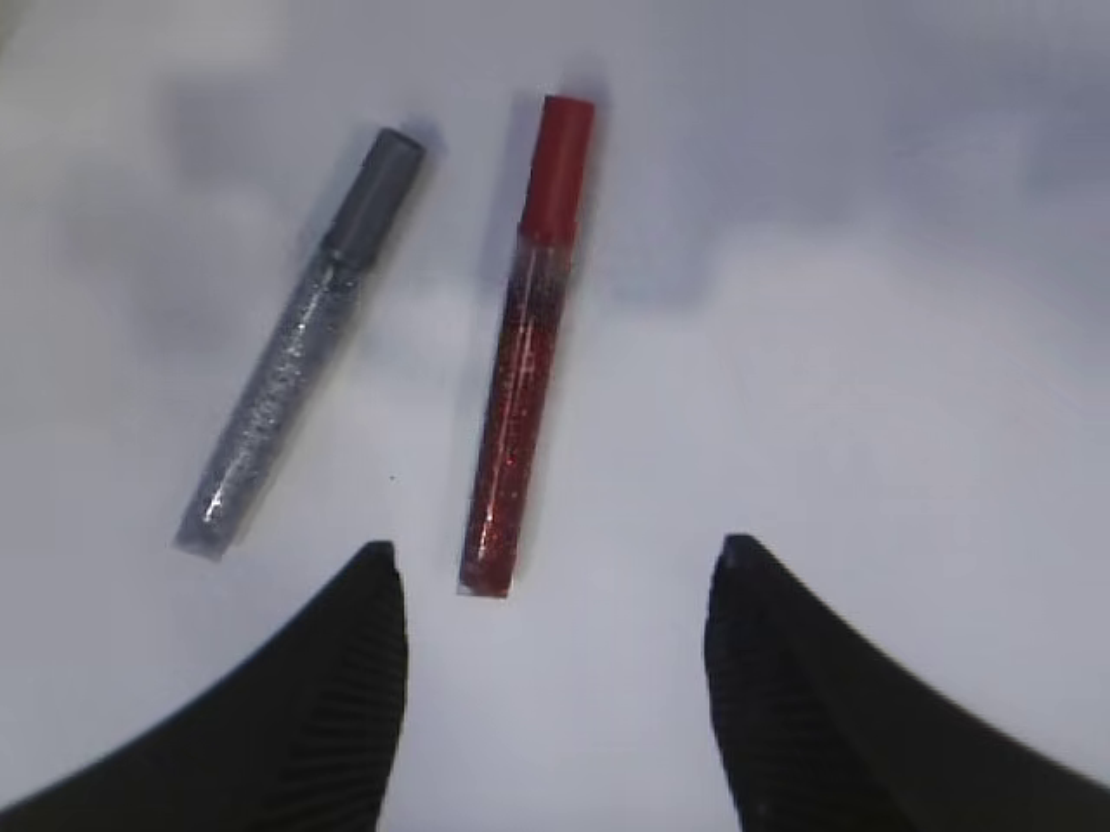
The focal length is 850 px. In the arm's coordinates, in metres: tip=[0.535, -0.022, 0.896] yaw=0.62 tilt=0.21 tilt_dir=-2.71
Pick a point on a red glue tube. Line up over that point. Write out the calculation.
Red glue tube: at (524, 347)
Going straight down, the gripper lands at: (627, 338)
Gap right in the image ≈ -0.024 m
Gap up in the image ≈ 0.000 m
Image right, in the arm's axes = (cos(yaw), sin(yaw)) = (cos(0.62), sin(0.62)) = (0.814, 0.581)
Image up, in the arm's axes = (-sin(yaw), cos(yaw)) = (-0.581, 0.814)
Move = gap right × image right + gap up × image up = -0.024 × (0.814, 0.581) + 0.000 × (-0.581, 0.814) = (-0.020, -0.014) m
New position = tip + move = (0.535, -0.022) + (-0.020, -0.014) = (0.515, -0.036) m
Distance to move = √((-0.020)² + (-0.014)²) = 0.024 m
Lined up before the move (within 0.02 m)? 0.024 ≥ 0.02, so no
